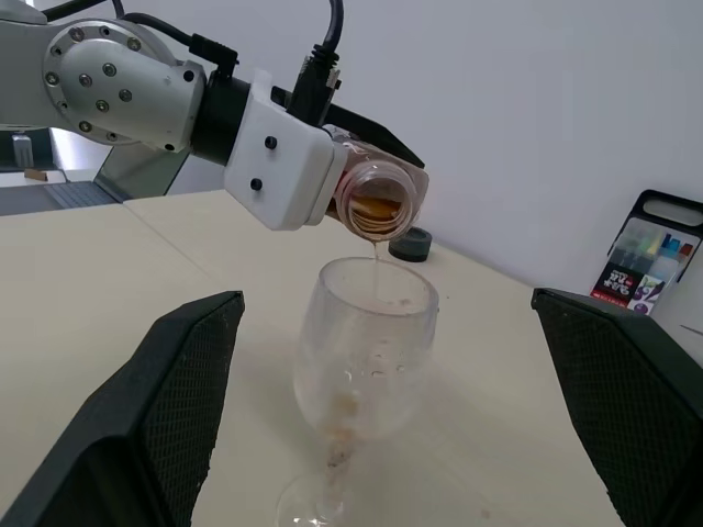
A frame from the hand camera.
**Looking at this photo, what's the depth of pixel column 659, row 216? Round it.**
Approximately 0.52 m

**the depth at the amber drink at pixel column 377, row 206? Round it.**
Approximately 0.21 m

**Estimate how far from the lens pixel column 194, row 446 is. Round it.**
Approximately 0.07 m

